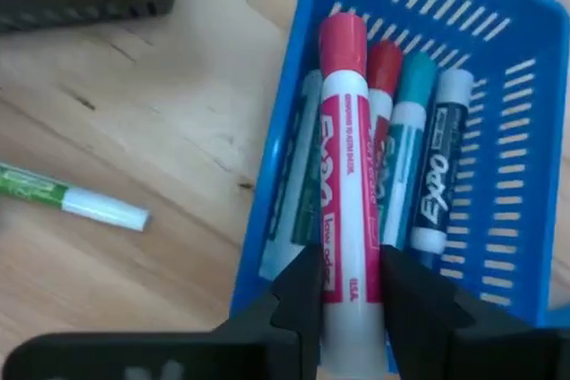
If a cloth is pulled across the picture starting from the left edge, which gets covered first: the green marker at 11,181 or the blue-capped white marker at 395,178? The green marker
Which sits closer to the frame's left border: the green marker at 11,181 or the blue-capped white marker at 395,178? The green marker
